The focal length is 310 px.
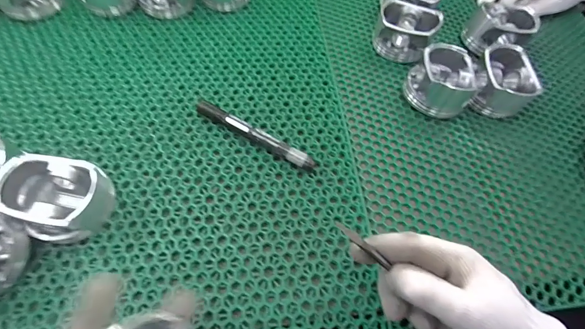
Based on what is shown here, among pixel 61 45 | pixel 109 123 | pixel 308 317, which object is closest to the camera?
pixel 308 317

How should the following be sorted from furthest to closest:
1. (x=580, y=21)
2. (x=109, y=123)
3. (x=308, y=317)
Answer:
1. (x=580, y=21)
2. (x=109, y=123)
3. (x=308, y=317)

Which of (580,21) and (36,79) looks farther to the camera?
(580,21)

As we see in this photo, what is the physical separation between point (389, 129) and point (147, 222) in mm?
280

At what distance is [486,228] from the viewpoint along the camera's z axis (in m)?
0.324

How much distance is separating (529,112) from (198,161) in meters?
0.409

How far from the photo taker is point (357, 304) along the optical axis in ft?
0.906

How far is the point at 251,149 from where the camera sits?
13.18 inches

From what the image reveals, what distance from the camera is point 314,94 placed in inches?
14.86

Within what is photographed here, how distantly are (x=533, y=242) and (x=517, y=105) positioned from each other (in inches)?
6.48

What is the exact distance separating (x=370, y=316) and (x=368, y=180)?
13.1 centimetres

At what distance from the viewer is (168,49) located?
390mm

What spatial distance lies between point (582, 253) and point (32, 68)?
2.077ft

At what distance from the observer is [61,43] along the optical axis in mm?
374

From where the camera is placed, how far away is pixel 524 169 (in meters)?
0.363

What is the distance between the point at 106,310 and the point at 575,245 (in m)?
0.422

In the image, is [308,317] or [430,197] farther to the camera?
[430,197]

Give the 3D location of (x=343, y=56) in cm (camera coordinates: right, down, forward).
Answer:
(6.8, -14.6, 41.8)

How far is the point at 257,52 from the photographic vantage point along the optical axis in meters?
0.402

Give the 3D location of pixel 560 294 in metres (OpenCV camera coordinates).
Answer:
(0.251, 0.122, 0.307)

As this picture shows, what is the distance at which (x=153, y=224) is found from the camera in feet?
0.947

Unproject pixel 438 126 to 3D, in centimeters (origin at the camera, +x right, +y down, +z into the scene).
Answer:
(17.2, -4.6, 37.4)

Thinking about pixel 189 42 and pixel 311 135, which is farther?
pixel 189 42
